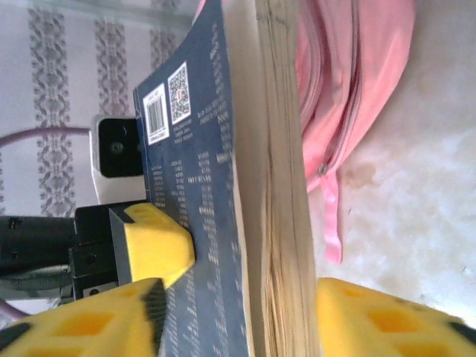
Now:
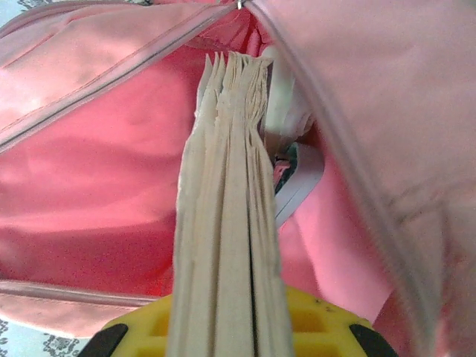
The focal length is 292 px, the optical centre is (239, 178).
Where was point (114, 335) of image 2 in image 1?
on the gripper
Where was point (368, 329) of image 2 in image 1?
on the gripper
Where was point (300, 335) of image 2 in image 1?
on the gripper
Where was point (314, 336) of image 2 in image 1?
on the gripper
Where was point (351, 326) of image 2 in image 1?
on the gripper
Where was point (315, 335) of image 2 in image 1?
on the gripper
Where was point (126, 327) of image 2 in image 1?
on the gripper
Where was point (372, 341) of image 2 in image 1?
on the gripper
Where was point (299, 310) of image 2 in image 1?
on the gripper
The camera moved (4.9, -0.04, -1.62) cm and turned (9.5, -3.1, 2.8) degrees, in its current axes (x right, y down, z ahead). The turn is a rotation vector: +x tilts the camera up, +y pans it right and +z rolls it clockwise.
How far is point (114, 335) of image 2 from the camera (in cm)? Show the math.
Match in image 1: it moves with the camera, so can't triangulate
Depth by eye ≈ 6.1 cm
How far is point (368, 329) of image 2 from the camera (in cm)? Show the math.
Match in image 1: it moves with the camera, so can't triangulate
Depth by eye ≈ 6.2 cm
